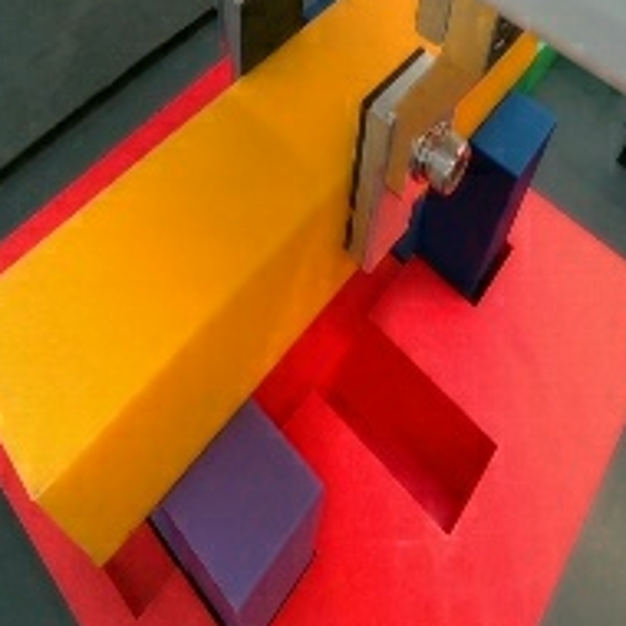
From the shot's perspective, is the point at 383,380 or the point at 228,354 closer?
the point at 228,354

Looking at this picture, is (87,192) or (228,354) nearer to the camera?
(228,354)

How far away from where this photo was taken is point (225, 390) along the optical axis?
0.119m

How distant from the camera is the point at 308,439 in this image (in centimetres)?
19.3

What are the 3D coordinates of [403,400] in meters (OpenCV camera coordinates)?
(0.039, 0.028, 0.226)

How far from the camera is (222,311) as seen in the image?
0.102 meters

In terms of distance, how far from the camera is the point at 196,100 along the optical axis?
0.263 metres

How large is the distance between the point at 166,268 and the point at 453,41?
0.219 feet

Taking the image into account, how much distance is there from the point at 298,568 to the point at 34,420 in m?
0.089

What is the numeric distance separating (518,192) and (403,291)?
0.055 metres

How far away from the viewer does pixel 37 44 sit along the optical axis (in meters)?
0.307

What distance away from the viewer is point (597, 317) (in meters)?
0.224

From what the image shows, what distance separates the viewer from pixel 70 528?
0.313 ft

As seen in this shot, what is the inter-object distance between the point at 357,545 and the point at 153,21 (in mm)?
300

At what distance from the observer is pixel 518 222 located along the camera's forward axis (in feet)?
0.796

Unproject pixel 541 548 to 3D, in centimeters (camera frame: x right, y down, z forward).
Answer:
(7.8, 6.0, 18.3)

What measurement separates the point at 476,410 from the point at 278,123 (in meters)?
0.123

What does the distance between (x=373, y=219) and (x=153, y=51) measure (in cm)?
30.3

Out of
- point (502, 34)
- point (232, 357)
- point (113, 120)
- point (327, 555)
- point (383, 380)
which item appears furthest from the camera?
point (113, 120)

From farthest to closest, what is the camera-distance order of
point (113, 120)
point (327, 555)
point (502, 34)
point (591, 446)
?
point (113, 120) → point (591, 446) → point (327, 555) → point (502, 34)

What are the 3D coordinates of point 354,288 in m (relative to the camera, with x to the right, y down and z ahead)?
(0.018, -0.009, 0.234)

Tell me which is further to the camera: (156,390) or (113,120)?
(113,120)

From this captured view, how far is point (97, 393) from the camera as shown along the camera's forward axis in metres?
0.092
